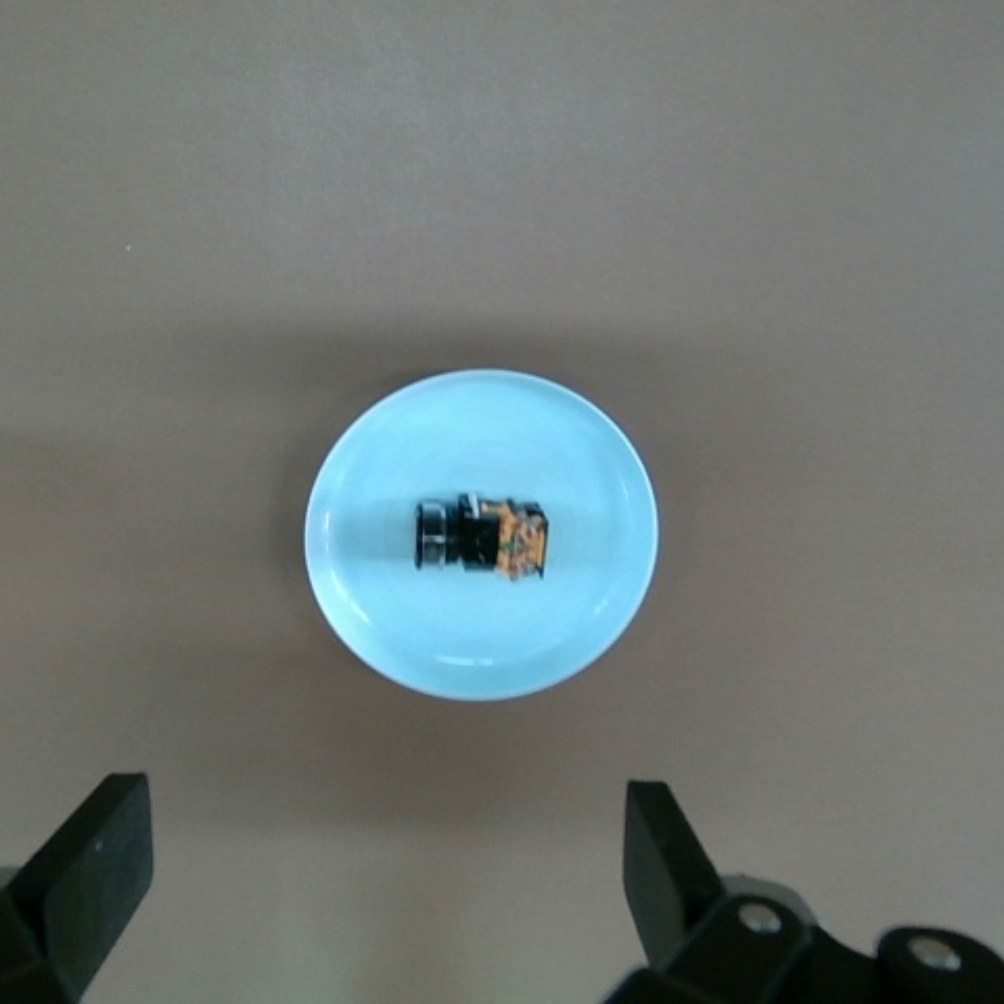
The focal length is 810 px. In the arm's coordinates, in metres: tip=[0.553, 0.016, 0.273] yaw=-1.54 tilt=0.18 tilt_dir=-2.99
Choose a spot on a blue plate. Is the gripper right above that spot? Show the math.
Blue plate: pixel (496, 434)
Going straight down, the gripper lands at: (410, 466)
Gap right in the picture ≈ 0.045 m
Gap up in the picture ≈ 0.017 m
Picture right, in the arm's axes = (cos(yaw), sin(yaw)) = (cos(-1.54), sin(-1.54)) = (0.031, -1.000)
Picture up, in the arm's axes = (-sin(yaw), cos(yaw)) = (1.000, 0.031)
Move = gap right * picture right + gap up * picture up = 0.045 * (0.031, -1.000) + 0.017 * (1.000, 0.031) = (0.018, -0.044) m
Target = tip + move = (0.553, 0.016) + (0.018, -0.044) = (0.571, -0.028) m
Length of the move = sqrt(0.018^2 + (-0.044)^2) = 0.048 m
Lined up (within 0.02 m)? 0.048 >= 0.02, so no
